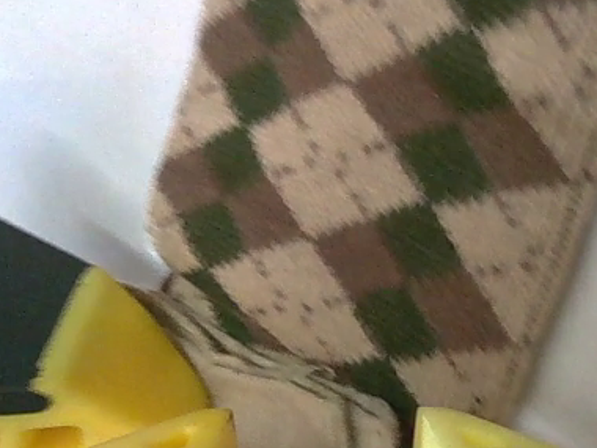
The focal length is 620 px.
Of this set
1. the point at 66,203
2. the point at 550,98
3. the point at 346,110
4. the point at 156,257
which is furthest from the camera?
the point at 66,203

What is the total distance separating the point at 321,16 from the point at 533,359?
6.7 centimetres

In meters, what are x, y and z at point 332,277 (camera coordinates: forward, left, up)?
(0.113, -0.006, -0.010)

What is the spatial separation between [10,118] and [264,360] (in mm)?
135

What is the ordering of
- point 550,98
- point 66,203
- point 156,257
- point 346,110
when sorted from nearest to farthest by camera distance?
point 550,98 → point 346,110 → point 156,257 → point 66,203

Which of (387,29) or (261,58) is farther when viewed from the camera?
(261,58)

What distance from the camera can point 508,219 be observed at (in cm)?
9.0

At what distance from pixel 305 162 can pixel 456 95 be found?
0.106 feet

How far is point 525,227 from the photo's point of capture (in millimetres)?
89

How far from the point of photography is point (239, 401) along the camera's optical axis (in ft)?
0.407

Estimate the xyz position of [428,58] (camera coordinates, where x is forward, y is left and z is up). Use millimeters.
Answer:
(93, -20, 25)

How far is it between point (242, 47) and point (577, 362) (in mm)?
82

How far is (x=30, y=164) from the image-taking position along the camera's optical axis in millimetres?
203

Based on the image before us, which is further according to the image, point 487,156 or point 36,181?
point 36,181

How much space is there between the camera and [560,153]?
84 millimetres

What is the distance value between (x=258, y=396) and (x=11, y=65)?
141mm

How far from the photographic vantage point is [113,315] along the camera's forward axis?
12.0cm

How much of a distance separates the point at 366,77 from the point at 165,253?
6.8 centimetres

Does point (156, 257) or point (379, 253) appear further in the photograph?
point (156, 257)

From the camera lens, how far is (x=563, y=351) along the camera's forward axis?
3.69 inches

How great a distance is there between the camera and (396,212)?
10.2 centimetres

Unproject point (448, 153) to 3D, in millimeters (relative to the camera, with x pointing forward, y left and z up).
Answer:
(94, -23, 11)

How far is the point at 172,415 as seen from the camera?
0.119 meters
